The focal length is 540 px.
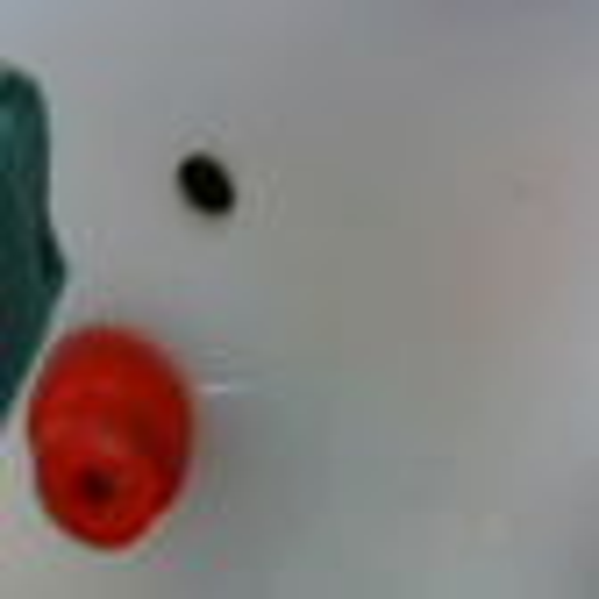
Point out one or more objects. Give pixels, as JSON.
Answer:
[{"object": "red gear", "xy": [110, 424]}]

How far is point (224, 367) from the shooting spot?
0.998 ft

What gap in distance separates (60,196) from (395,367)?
21.4 cm

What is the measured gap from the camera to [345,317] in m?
0.292

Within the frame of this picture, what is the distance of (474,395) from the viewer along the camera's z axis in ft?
0.979

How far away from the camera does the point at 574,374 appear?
29.5 centimetres

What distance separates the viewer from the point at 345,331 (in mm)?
294

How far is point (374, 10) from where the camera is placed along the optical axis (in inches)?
9.74

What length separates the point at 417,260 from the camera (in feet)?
0.924

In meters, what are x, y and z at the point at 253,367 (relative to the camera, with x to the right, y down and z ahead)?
(-0.028, 0.037, 0.303)

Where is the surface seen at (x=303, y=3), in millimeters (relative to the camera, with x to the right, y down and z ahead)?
(1, -150, 246)

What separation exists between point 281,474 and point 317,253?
13.8 cm

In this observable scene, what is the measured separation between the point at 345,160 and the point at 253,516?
0.224 metres

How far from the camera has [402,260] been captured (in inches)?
11.12

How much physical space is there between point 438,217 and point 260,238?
0.314 feet
